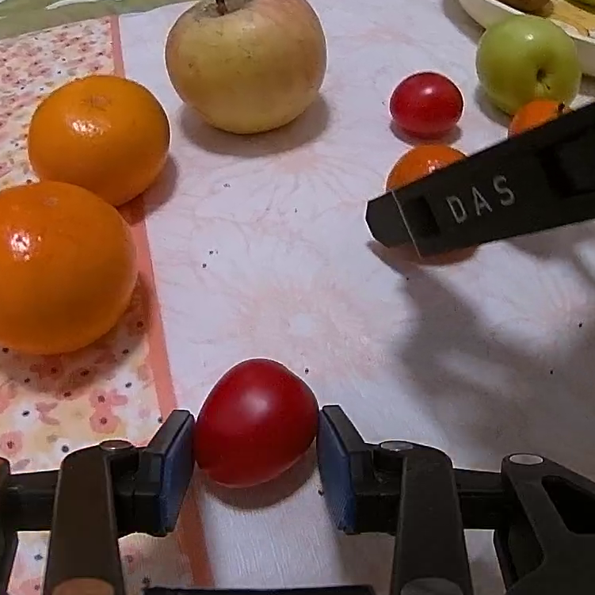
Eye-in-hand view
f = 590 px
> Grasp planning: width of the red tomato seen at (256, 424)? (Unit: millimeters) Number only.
34
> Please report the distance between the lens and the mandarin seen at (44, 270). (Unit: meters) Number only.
0.166
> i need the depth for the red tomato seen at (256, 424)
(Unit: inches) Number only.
5.6
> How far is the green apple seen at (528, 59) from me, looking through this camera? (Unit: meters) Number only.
0.241
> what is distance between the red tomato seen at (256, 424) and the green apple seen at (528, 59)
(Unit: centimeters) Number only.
21.5
